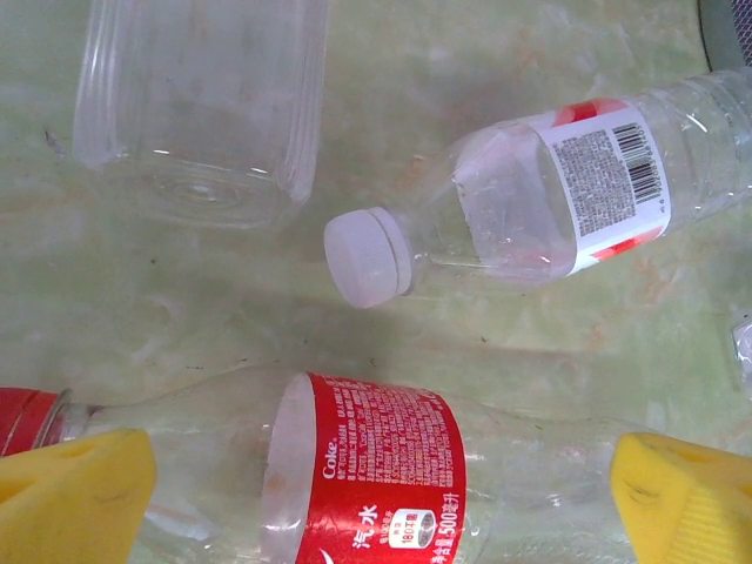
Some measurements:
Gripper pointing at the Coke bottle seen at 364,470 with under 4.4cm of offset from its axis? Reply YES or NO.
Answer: YES.
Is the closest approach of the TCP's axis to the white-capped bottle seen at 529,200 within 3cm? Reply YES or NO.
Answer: NO.
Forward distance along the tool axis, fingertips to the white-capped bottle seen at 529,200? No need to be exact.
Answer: ~8cm.
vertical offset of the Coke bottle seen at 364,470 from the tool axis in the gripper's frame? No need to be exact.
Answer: Down 3cm.
